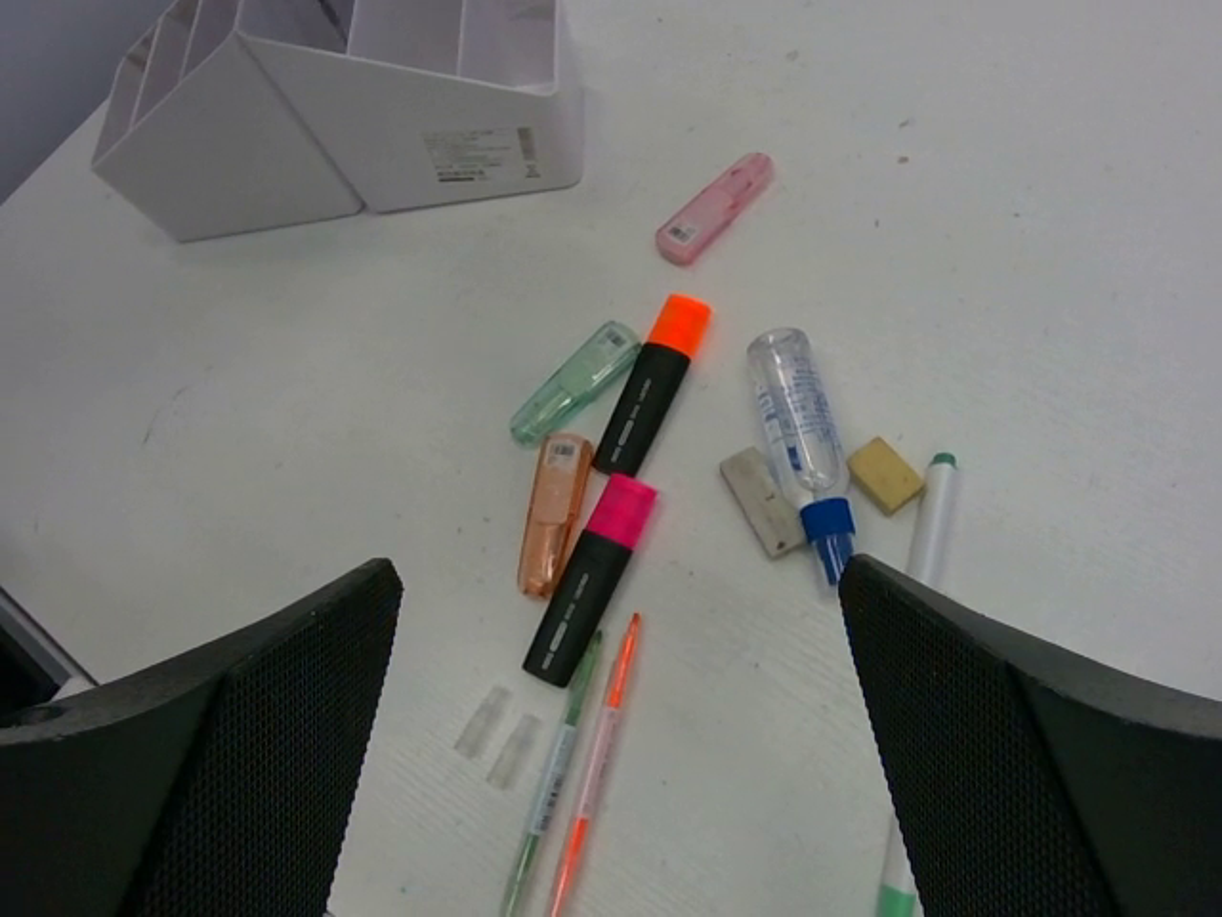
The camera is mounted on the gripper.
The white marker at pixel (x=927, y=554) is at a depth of 13.4 inches.
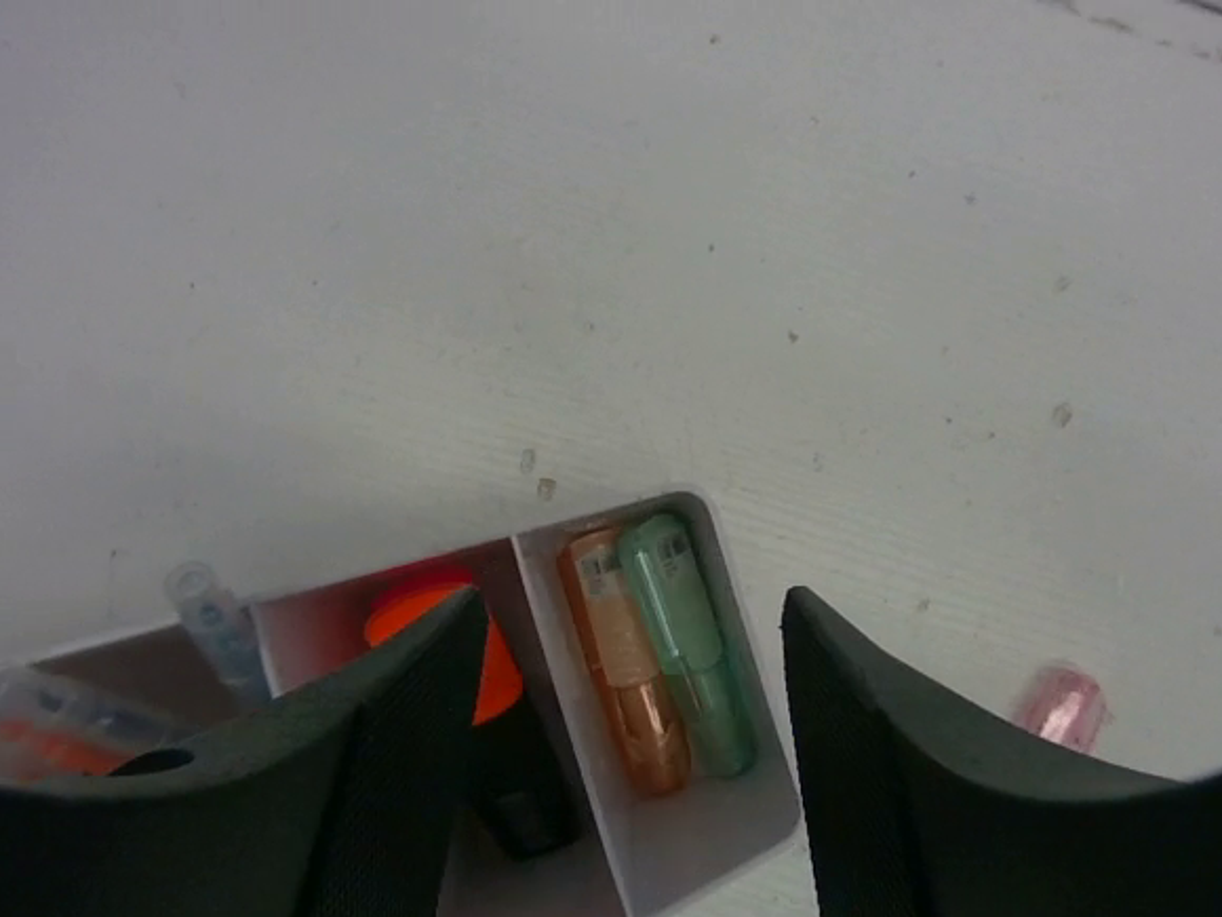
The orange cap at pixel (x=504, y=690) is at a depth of 7.5 inches.
